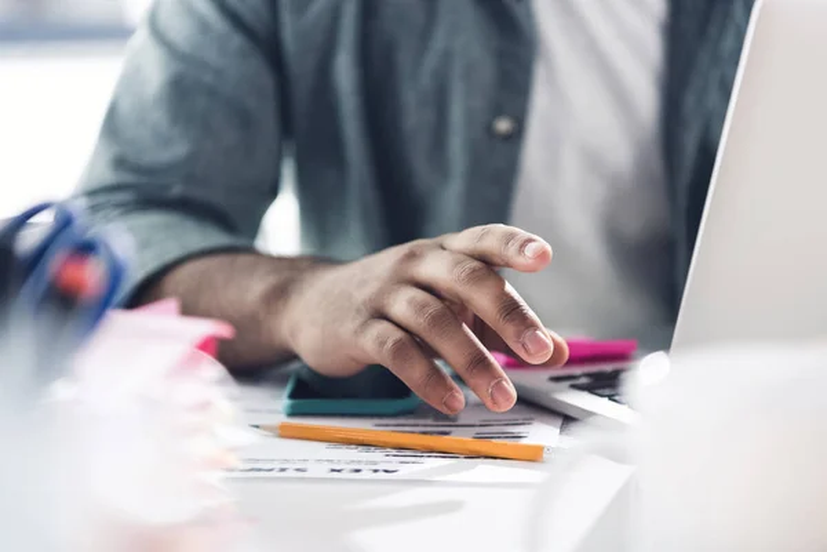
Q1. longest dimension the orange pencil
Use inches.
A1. 6.6 inches.

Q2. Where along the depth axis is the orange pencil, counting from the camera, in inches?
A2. Close to 34.2 inches.

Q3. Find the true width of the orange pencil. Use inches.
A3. Probably around 0.3 inches.

